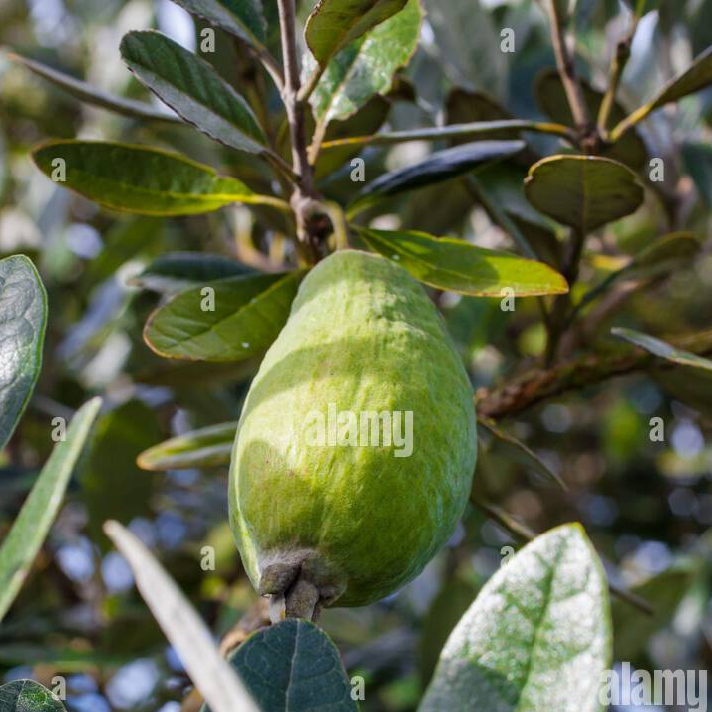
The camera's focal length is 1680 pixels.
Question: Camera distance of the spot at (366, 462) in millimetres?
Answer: 259 millimetres

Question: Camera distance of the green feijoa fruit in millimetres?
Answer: 260 millimetres

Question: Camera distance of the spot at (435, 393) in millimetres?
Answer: 273 millimetres

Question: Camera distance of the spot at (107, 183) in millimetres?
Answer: 323 millimetres

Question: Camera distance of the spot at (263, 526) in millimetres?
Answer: 266 millimetres

